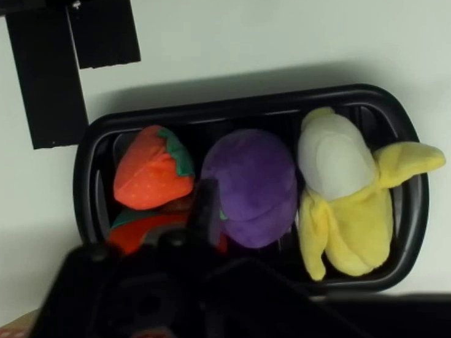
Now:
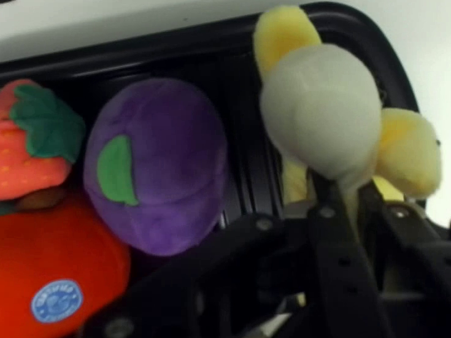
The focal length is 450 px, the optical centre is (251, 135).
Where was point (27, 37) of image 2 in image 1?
[147, 87]
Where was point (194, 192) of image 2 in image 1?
[267, 213]
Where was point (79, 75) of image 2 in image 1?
[187, 122]
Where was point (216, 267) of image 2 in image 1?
on the gripper
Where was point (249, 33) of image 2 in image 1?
[308, 102]
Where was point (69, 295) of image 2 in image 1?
hidden
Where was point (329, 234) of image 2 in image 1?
on the gripper
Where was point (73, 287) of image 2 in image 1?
hidden
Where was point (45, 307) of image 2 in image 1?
hidden
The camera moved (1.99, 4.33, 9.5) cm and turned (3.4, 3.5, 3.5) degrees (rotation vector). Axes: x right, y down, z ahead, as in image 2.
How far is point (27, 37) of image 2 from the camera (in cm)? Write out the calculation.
In image 1: (147, 87)
Lens distortion: small
Corrected for the turn = (147, 87) rotated by (-3.4, -3.5, -3.5) degrees = (116, 121)
Parallax in x = 116 − 27 = 89 px
Pixels from centre = 116 − 251 = -135 px
Depth = (focal length × move right − pixels from centre × move ahead) / parallax = (450 × 1.99 − (-135) × 9.5) / 89 = (895.5 − (-1282.5)) / 89 = 2178 / 89 = 24.5 cm
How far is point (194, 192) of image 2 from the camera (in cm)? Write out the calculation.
In image 1: (267, 213)
Lens distortion: small
Corrected for the turn = (267, 213) rotated by (-3.4, -3.5, -3.5) degrees = (245, 240)
Parallax in x = 245 − 194 = 51 px
Pixels from centre = 245 − 251 = -6 px
Depth = (focal length × move right − pixels from centre × move ahead) / parallax = (450 × 1.99 − (-6) × 9.5) / 51 = (895.5 − (-57)) / 51 = 952.5 / 51 = 18.7 cm
